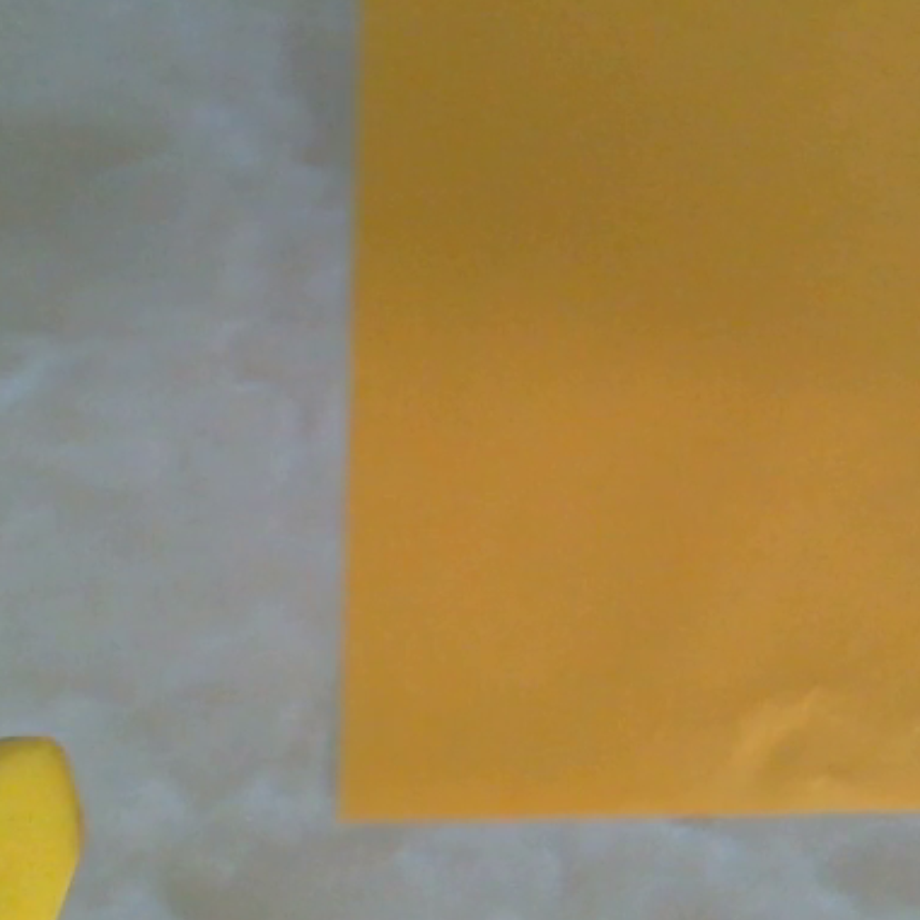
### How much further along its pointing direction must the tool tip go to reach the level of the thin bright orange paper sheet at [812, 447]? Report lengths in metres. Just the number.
0.102

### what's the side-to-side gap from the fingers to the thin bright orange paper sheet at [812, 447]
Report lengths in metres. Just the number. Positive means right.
+0.053

